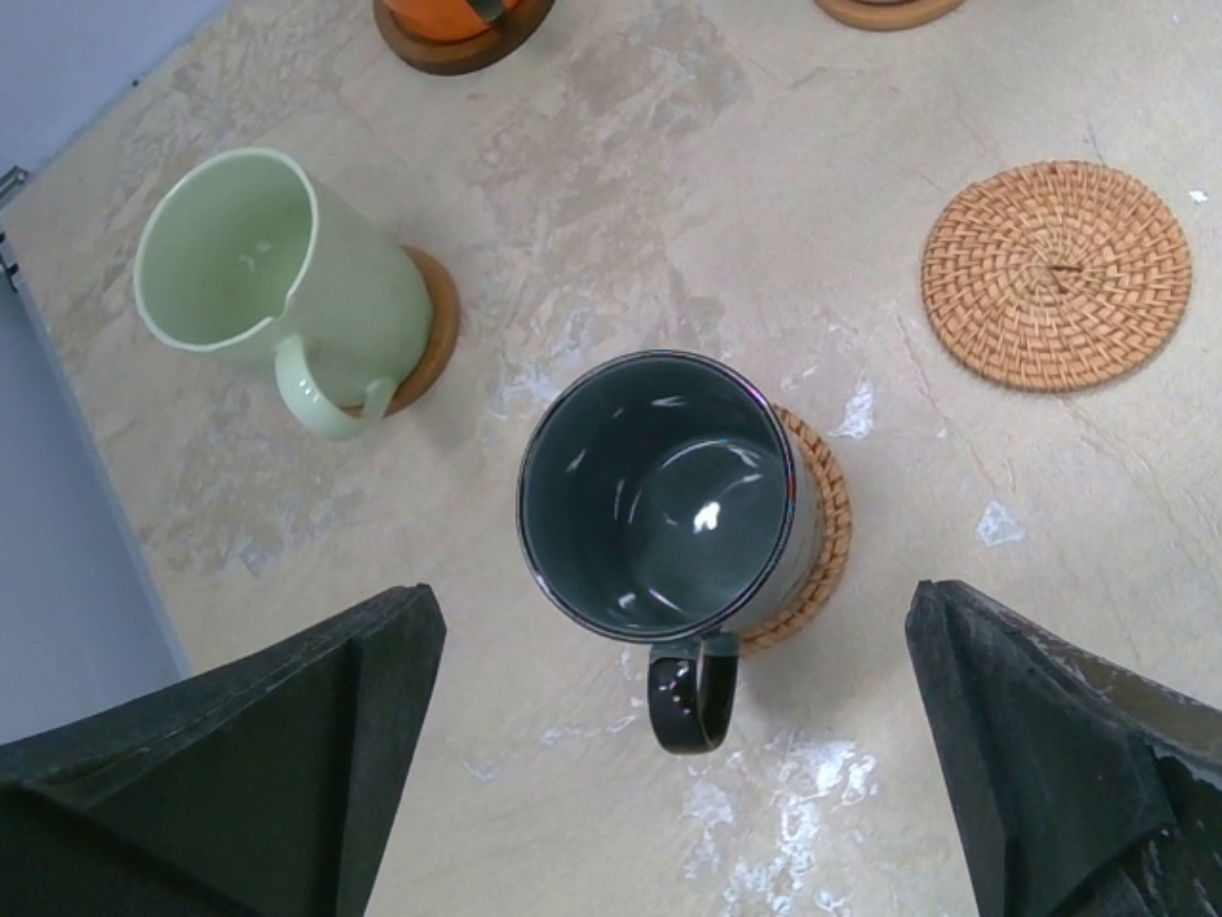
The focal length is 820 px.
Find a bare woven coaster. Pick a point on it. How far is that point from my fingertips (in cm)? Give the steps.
Where the fingertips would meet: pixel (677, 605), depth ≈ 14.8 cm
Bare woven coaster: pixel (1054, 256), depth ≈ 32.2 cm
Ahead = object depth - fingertip depth = 32.2 - 14.8 = 17.4 cm
Right of the fingertips ≈ 13.9 cm
Down from the fingertips ≈ -10.7 cm
Distance = √(ahead² + right² + down²) = √(17.4² + 13.9² + (-10.7)²) = 24.7 cm
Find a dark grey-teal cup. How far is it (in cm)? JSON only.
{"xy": [665, 488], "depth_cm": 33.7}
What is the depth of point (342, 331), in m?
0.331
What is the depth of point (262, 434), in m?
0.413
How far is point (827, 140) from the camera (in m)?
0.365
